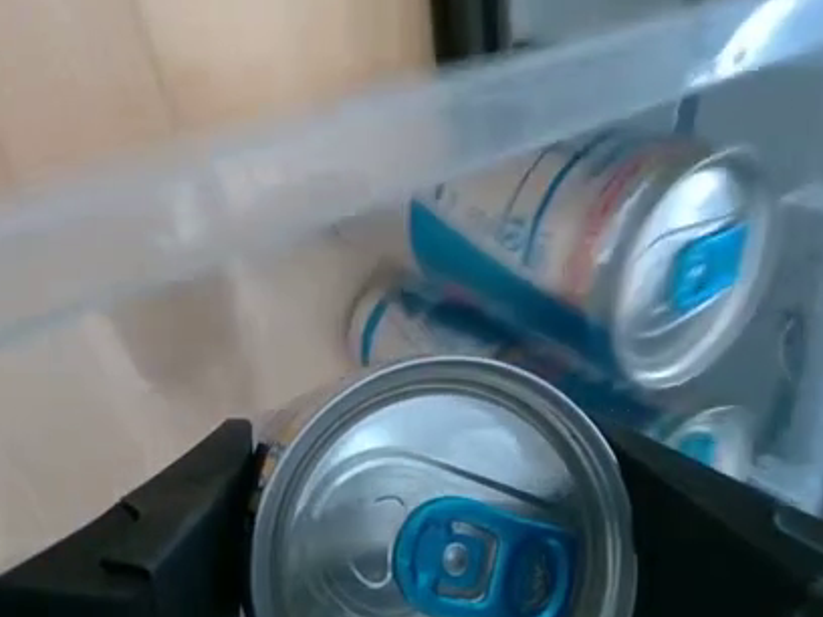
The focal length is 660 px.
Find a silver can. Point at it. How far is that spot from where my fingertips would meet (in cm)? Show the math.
Where the fingertips would meet: pixel (429, 459), depth: about 10.9 cm
Silver can: pixel (436, 533), depth: about 8.5 cm
Forward = object depth - fingertip depth = 8.5 - 10.9 = -2.4 cm
Right of the fingertips: about -0.1 cm
Down from the fingertips: about 0.6 cm
Total distance = sqrt(forward^2 + right^2 + down^2) = sqrt((-2.4)^2 + (-0.1)^2 + 0.6^2) = 2.5 cm
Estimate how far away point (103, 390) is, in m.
0.225
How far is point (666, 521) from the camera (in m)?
0.086
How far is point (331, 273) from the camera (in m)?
0.252
